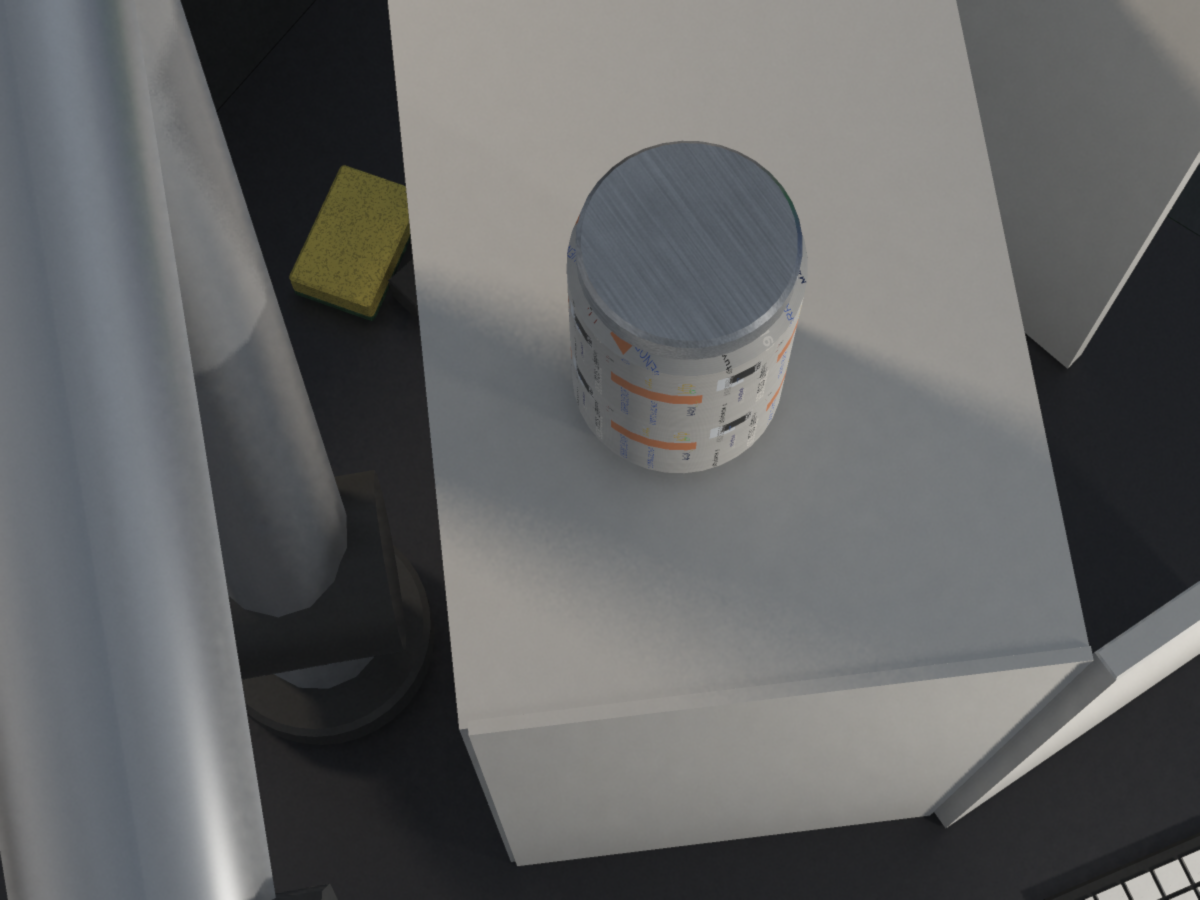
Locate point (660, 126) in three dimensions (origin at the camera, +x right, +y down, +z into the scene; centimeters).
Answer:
(2.7, -14.3, 86.5)

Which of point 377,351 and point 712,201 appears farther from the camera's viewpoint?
point 377,351

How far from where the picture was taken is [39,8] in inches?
22.25

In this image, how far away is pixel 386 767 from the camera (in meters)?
1.201

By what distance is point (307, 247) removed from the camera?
1.285 meters

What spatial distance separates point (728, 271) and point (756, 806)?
17.84 inches

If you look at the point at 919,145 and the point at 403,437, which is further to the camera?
the point at 403,437

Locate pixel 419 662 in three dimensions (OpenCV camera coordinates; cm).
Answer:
(-11.0, 12.9, 118.8)

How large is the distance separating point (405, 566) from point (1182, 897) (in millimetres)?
505

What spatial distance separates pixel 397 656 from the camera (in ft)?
3.896

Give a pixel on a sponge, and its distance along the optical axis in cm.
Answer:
(354, 244), 128.6 cm

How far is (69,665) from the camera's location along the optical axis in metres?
0.563

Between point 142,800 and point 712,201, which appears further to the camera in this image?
point 712,201

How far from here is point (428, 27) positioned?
88.2cm

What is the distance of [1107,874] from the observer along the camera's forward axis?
1164 mm

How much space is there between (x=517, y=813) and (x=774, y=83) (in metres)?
0.383

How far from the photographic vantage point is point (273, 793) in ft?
3.924

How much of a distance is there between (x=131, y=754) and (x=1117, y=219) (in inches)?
28.24
